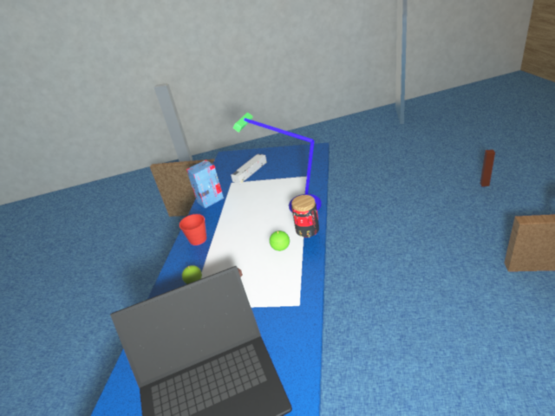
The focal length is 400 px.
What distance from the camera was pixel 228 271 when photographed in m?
1.026

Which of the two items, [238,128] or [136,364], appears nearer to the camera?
[136,364]

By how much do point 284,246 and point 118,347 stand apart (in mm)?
1445

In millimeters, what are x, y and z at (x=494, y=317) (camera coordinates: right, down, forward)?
(1079, 545, 2002)

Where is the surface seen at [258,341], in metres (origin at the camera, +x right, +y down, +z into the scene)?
(-0.048, 0.344, 1.041)

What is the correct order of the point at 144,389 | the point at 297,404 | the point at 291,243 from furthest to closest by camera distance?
the point at 291,243, the point at 144,389, the point at 297,404

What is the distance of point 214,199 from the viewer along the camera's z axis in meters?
1.613

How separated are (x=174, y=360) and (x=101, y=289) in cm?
185.6

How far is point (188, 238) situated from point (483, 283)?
1649mm

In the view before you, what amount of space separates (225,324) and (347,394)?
1.044m

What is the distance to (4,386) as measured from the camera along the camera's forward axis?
2.127 meters

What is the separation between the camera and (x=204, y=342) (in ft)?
3.340

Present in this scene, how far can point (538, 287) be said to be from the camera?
2.106 metres

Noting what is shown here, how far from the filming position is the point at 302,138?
52.11 inches

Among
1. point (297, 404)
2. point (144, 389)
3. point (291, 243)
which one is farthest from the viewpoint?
point (291, 243)

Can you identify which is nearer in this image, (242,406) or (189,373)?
(242,406)

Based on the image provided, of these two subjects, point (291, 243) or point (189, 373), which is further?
point (291, 243)

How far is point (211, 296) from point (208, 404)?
0.245m

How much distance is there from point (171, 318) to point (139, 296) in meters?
1.655

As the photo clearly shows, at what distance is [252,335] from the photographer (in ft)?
3.436

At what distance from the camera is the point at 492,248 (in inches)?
93.56

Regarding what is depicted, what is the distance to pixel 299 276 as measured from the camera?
3.994ft

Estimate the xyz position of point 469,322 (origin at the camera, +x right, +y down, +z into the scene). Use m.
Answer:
(0.953, 0.570, 2.001)
